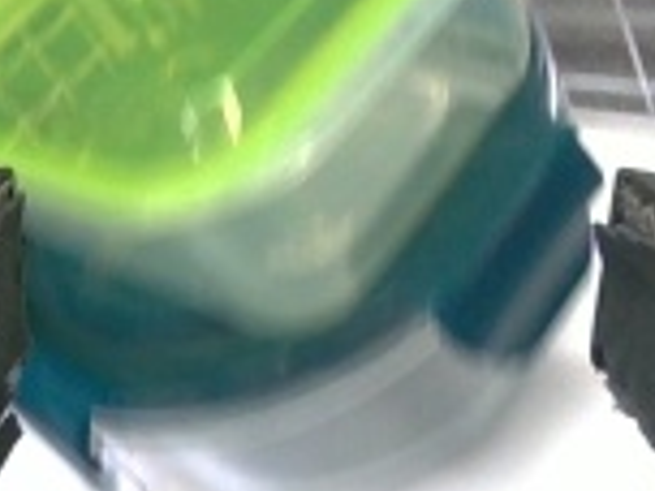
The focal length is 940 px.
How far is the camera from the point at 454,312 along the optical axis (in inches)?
6.82

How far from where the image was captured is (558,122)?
186 millimetres

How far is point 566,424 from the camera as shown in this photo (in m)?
0.435

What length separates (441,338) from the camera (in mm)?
176

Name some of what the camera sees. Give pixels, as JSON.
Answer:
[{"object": "box", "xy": [247, 96]}]

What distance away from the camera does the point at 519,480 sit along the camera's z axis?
0.426m
